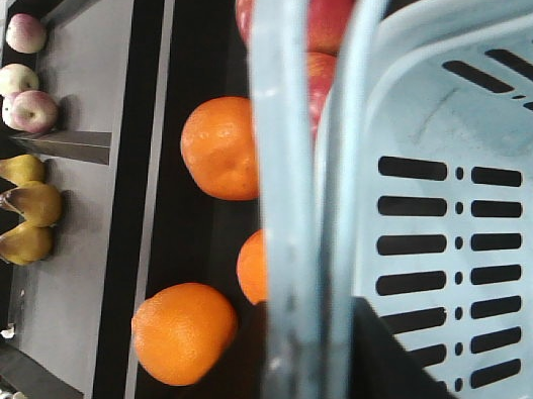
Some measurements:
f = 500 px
Operator: For alignment with the dark red apple at x=334, y=21, how should the TCP move across and up or down in its own frame? No need to be exact.
Robot: 2cm to the right, then 6cm up
Operator: What is the remaining forward travel for the fingers to reach the dark red apple at x=334, y=21? No need to be exact.
Robot: 29cm
